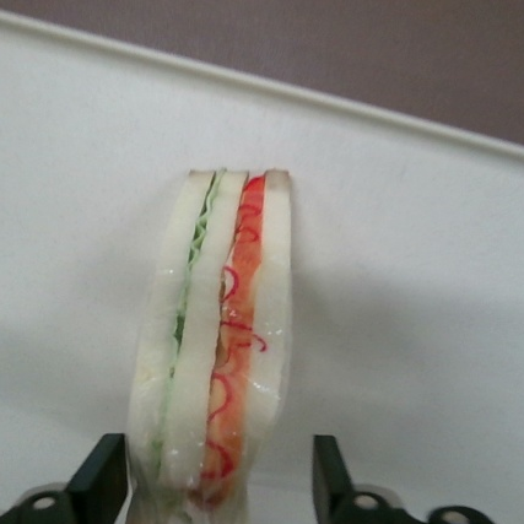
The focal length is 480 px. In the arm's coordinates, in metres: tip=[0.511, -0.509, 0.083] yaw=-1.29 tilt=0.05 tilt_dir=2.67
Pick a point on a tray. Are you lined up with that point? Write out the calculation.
Tray: pixel (470, 352)
Going straight down, the gripper lands at: (222, 453)
Offset right in the picture ≈ 0.114 m
Offset up in the picture ≈ 0.011 m
Picture right, in the arm's axes = (cos(yaw), sin(yaw)) = (cos(-1.29), sin(-1.29)) = (0.277, -0.961)
Picture up, in the arm's axes = (-sin(yaw), cos(yaw)) = (0.961, 0.277)
Move = offset right * picture right + offset up * picture up = 0.114 * (0.277, -0.961) + 0.011 * (0.961, 0.277) = (0.042, -0.107) m
Target = tip + move = (0.511, -0.509) + (0.042, -0.107) = (0.553, -0.616) m
Length of the move = sqrt(0.042^2 + (-0.107)^2) = 0.115 m
Lined up (within 0.02 m)? 0.115 >= 0.02, so no
